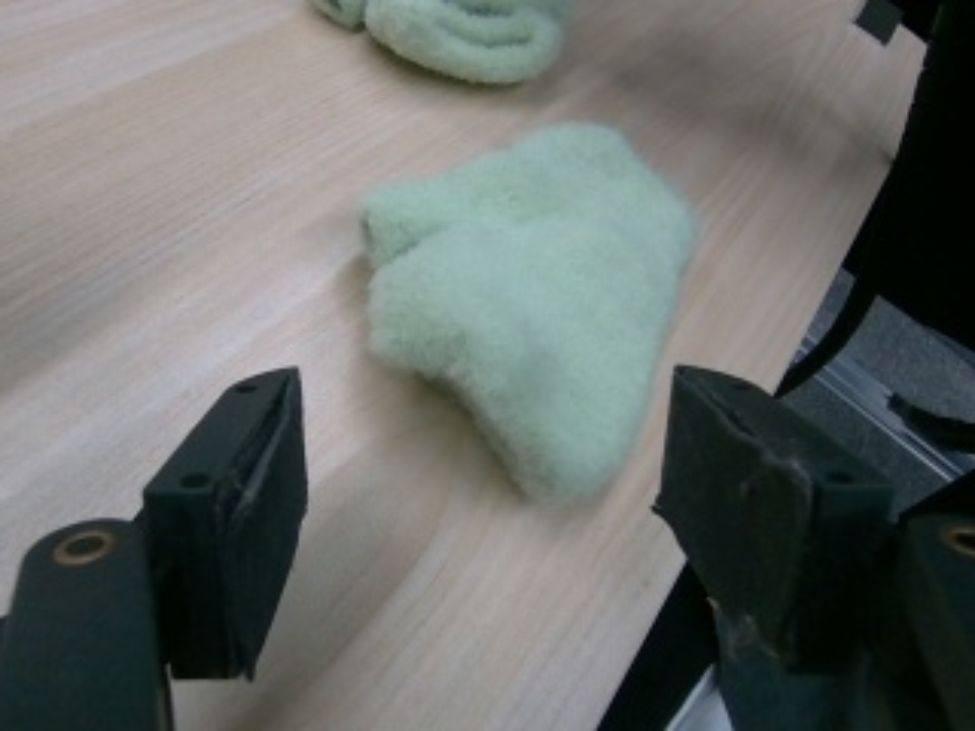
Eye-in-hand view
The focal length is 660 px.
**Width of the pale green fleece toy near [528, 248] please.**
Approximately 7.5cm.

